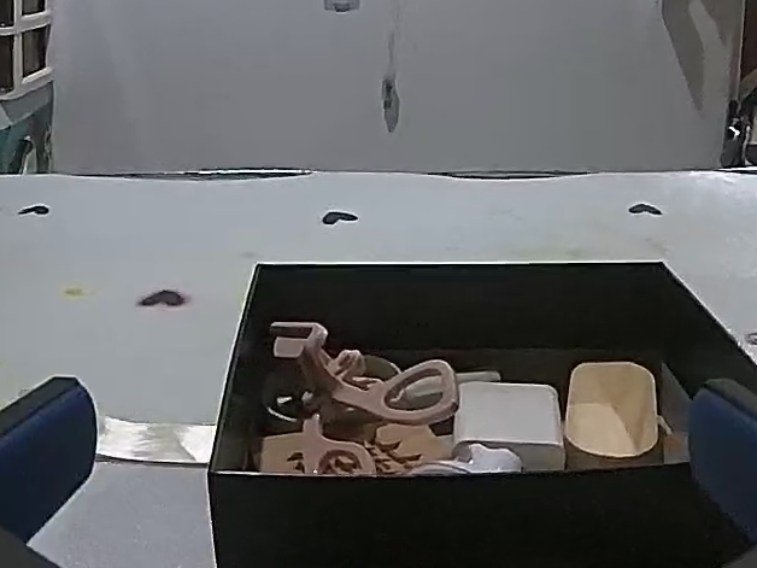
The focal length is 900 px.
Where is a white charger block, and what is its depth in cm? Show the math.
Position in the image: (517, 415)
Edge pixels: (455, 426), (562, 426)
Size in pixels = 562 - 455 = 107 px
Real size: about 4.4 cm
Depth = focal length * real size / size in pixels = 900 * 4.4 / 107 = 37.0 cm
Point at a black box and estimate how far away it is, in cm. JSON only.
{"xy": [491, 551], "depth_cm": 25.9}
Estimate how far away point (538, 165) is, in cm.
147.6
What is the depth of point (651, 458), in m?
0.339
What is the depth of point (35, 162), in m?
1.326
